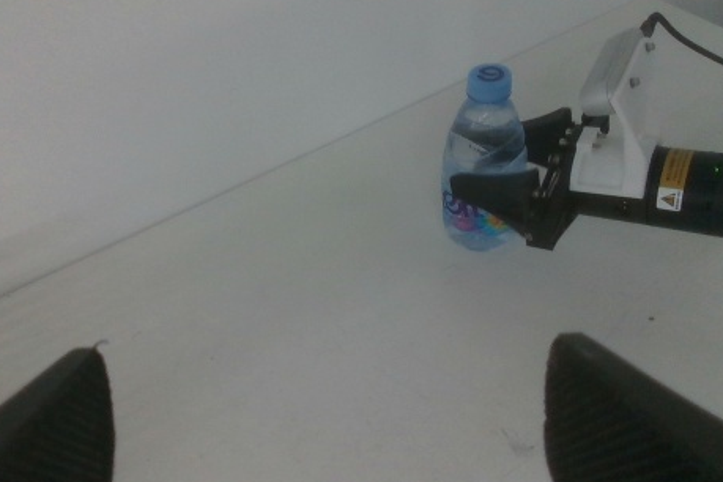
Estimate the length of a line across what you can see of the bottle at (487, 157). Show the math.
Physical span ≈ 6.1 cm
Opposite edges: (443, 157), (525, 157)
Apparent span = 525 − 443 = 82 px
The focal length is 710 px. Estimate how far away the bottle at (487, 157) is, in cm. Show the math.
Distance from the camera = focal length × physical span / apparent span = 710 × 6.1 / 82 = 52.8 cm
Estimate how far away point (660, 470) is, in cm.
8.5
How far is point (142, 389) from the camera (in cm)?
56.3
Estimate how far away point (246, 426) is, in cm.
52.6
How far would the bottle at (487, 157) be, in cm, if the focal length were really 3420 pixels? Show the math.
Distance from the camera = focal length × physical span / apparent span = 3420 × 6.1 / 82 = 254.4 cm
